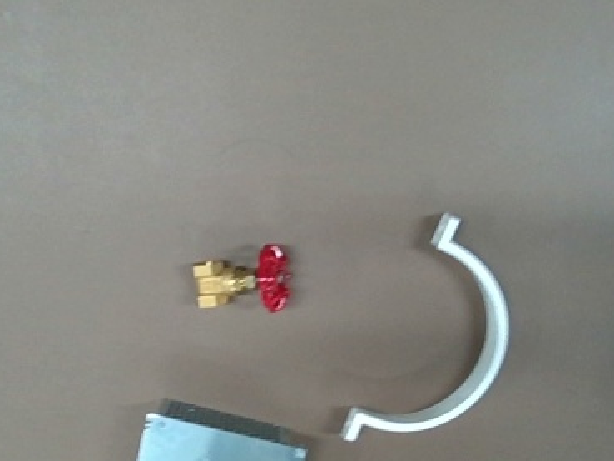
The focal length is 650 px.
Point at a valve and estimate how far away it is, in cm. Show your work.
Position in the image: (223, 280)
Opposite edges: (195, 278), (288, 278)
Apparent size = 288 - 195 = 93 px
Physical size ≈ 7.2 cm
Distance = focal length * physical size / apparent size = 650 * 7.2 / 93 = 50.3 cm
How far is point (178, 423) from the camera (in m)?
0.514
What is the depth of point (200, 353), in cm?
53.8
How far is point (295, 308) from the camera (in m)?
0.529
